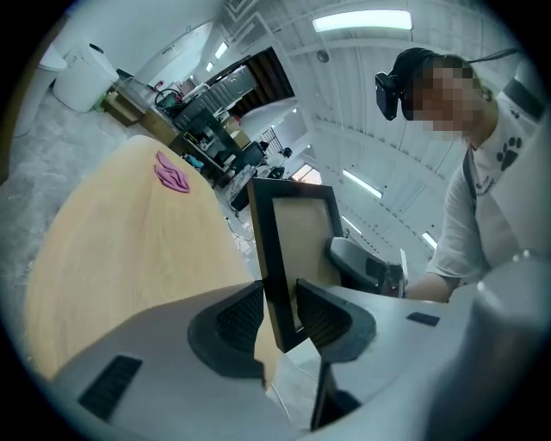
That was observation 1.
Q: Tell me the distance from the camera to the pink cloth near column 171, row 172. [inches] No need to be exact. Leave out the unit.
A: 15
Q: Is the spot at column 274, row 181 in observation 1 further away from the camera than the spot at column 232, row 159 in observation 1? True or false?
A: False
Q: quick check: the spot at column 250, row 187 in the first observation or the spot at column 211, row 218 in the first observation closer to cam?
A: spot at column 250, row 187 in the first observation
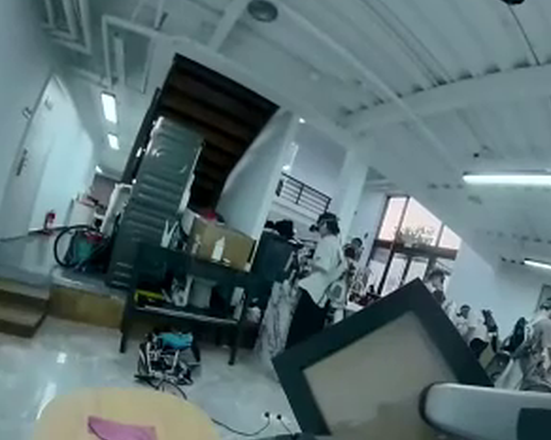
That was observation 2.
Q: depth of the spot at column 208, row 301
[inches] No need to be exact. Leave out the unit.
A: 112
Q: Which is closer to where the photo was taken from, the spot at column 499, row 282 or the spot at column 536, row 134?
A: spot at column 536, row 134
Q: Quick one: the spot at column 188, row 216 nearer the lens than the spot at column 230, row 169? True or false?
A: True
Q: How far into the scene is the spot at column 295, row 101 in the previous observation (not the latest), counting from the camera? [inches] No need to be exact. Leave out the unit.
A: 99
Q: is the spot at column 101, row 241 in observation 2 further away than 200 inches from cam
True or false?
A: False
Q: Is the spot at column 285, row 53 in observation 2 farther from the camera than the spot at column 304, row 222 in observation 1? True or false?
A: True
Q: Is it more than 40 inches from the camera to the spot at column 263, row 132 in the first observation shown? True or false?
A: True
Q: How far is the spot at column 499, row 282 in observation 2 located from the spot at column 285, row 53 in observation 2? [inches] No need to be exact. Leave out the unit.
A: 228
